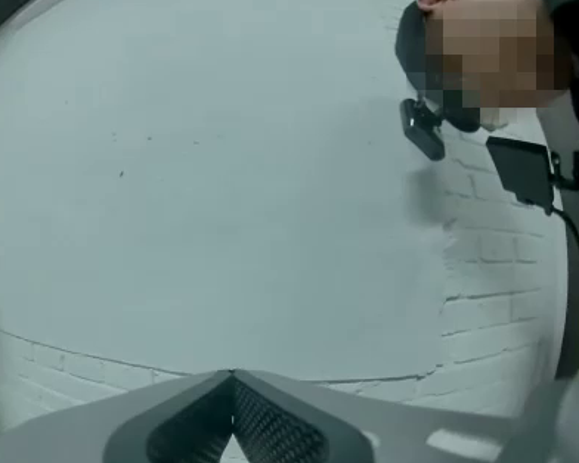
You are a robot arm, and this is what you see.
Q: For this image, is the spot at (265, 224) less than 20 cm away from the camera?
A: No
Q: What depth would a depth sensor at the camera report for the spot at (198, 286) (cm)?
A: Roughly 33.0 cm
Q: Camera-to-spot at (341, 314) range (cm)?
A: Roughly 33.9 cm
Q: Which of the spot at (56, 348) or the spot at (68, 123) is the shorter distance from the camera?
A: The spot at (56, 348)
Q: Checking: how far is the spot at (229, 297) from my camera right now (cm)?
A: Roughly 33.1 cm
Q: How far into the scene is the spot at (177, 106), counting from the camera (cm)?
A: Roughly 38.5 cm
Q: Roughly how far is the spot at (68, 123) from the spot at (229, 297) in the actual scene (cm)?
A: Roughly 59.4 cm
